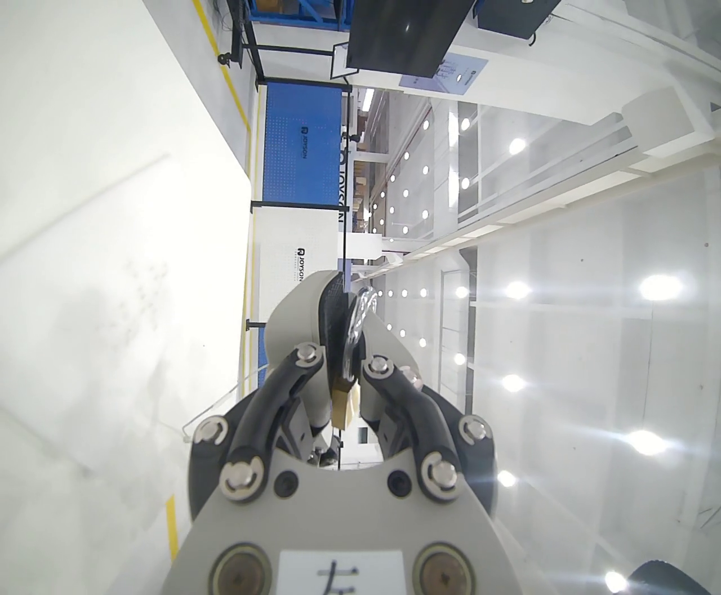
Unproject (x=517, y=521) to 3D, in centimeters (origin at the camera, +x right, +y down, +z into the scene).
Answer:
(380.4, 510.4, 575.6)

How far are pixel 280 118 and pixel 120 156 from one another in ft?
11.24

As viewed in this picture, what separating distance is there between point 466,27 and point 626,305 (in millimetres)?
5032

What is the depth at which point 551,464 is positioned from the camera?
5.27 metres

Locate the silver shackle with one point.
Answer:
(357, 315)

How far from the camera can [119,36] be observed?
20.7 centimetres

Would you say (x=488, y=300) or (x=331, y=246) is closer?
(x=331, y=246)

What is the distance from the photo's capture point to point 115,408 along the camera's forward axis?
0.831 ft

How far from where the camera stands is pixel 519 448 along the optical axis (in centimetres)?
591.7

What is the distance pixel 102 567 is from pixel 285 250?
304.2 cm

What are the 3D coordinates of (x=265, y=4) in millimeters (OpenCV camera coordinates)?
(-715, -2429, 2054)

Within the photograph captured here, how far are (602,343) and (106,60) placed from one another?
6697 millimetres

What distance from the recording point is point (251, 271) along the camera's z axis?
10.166 feet

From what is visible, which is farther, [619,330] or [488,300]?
[488,300]

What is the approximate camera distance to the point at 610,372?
457.6 centimetres

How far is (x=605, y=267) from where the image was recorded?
470.7 cm

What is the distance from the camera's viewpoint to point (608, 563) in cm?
418.8

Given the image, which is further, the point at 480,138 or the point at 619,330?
the point at 480,138
